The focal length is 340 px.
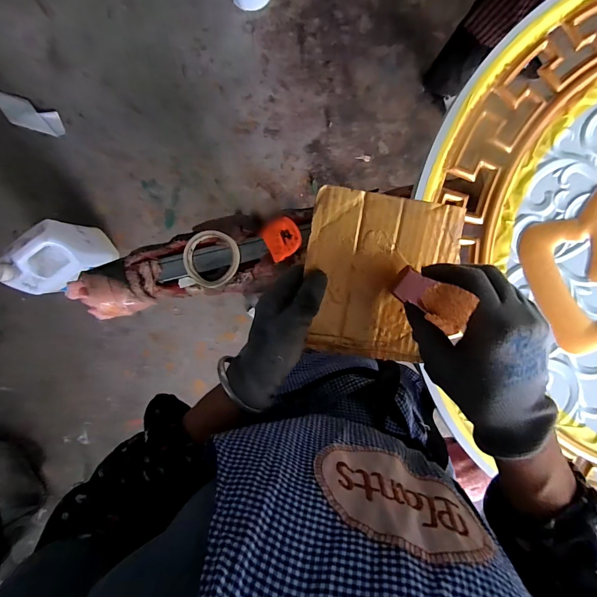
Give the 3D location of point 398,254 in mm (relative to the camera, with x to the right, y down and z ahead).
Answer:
(97, -43, 328)

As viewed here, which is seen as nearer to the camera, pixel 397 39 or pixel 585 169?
pixel 585 169

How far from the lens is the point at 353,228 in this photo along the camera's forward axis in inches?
12.57

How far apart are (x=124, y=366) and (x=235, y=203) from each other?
0.83m

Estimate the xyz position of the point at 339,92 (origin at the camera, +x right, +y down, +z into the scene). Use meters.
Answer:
(0.153, -0.779, 1.268)

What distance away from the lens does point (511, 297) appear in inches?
9.35

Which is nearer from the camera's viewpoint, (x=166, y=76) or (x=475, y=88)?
(x=475, y=88)

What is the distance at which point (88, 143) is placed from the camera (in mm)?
1327

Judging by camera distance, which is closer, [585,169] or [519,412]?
[519,412]

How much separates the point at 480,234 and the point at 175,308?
45.39 inches

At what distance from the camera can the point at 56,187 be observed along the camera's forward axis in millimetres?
1318

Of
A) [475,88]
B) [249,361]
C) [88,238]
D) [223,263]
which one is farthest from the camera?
[88,238]

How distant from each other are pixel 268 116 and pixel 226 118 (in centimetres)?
18.0

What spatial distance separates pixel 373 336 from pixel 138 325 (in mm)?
1273

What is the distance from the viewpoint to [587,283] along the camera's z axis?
464 millimetres

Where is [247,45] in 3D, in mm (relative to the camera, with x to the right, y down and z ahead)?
(-200, -1001, 1328)

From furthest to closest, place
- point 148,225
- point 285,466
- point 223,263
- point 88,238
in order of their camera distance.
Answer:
point 148,225, point 88,238, point 223,263, point 285,466

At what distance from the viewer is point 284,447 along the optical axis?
249 millimetres

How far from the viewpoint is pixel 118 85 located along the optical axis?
137.8cm

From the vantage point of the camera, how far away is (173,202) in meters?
1.37

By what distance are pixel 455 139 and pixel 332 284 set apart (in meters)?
0.29

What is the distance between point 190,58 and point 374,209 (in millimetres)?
1465

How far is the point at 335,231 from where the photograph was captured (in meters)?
0.32
